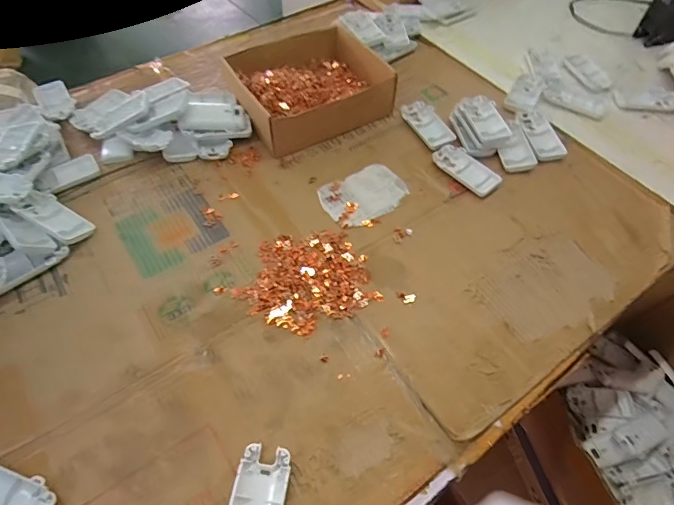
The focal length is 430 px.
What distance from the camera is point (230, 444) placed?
0.408 metres

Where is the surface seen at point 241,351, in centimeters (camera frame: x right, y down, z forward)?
(-10.0, 10.4, 45.6)

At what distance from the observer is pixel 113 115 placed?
61.8 centimetres

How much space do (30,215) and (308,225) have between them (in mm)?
327

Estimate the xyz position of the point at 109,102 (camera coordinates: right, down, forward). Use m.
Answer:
(-0.352, -0.232, 0.669)

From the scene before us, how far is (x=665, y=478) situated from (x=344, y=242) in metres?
0.594

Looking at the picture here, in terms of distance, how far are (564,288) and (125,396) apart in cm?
49.7

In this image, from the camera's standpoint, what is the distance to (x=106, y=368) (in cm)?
43.9

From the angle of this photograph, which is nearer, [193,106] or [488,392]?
[488,392]

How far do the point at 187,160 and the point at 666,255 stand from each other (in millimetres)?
633

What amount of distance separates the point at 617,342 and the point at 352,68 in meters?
0.704

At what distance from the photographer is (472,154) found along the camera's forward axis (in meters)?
0.609

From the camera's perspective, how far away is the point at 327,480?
39.4 cm

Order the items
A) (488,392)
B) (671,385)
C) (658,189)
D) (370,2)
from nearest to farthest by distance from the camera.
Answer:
(488,392), (658,189), (671,385), (370,2)

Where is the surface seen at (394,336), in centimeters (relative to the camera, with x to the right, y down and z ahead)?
(6.3, 9.1, 46.8)

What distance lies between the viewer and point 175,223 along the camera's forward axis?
0.544m

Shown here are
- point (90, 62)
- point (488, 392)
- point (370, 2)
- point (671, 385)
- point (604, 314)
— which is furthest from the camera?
point (90, 62)

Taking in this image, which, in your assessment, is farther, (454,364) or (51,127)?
(51,127)

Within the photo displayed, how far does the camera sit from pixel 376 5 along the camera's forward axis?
851mm

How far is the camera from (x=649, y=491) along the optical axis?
615mm

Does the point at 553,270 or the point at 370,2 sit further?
the point at 370,2

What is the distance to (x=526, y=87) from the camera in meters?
0.698

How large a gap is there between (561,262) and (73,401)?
0.560 meters
